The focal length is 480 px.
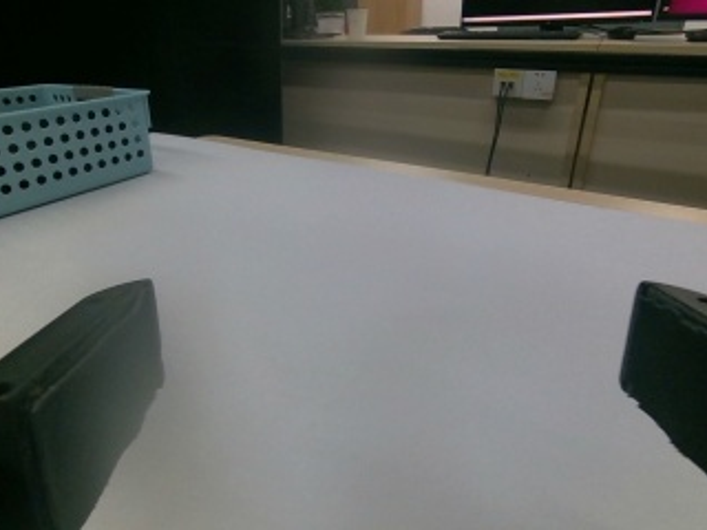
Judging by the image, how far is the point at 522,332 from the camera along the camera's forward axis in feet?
0.83

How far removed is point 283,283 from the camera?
0.30 meters

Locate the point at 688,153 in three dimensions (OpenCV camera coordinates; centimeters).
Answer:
(87.7, -29.3, 126.1)

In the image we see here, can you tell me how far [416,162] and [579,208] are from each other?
1.27 metres

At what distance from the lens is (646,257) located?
1.071 feet

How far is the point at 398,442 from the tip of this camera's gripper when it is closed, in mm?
102

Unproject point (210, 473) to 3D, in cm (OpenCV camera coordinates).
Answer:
(-5.3, 7.8, 17.8)

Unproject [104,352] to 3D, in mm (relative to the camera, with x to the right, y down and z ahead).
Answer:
(-37, 13, 70)

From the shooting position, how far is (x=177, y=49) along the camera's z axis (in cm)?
114.1

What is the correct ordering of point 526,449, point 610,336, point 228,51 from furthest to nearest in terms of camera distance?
point 228,51
point 610,336
point 526,449

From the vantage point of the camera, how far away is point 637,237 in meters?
0.35

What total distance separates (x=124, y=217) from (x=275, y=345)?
0.23m

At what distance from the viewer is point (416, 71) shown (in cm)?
150.9

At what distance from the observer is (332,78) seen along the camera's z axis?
5.471ft

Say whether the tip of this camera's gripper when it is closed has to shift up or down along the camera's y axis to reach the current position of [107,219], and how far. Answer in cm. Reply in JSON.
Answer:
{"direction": "up", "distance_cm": 4.4}

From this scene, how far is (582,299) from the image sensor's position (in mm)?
281

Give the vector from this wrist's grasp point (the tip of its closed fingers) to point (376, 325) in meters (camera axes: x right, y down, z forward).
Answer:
(0.005, 0.026, 0.149)

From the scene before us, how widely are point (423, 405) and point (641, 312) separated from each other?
0.14m

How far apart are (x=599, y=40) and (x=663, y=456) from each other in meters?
1.42

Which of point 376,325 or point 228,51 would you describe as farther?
point 228,51

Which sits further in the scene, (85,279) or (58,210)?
(58,210)

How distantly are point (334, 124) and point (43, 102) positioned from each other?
124.0cm

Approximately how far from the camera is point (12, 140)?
391mm

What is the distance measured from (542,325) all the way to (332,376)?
0.12m

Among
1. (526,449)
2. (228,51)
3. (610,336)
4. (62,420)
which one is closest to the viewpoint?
(62,420)

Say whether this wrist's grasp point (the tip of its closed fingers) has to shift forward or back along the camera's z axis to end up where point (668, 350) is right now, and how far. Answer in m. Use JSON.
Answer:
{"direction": "back", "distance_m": 0.033}

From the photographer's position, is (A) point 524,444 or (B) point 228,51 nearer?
(A) point 524,444
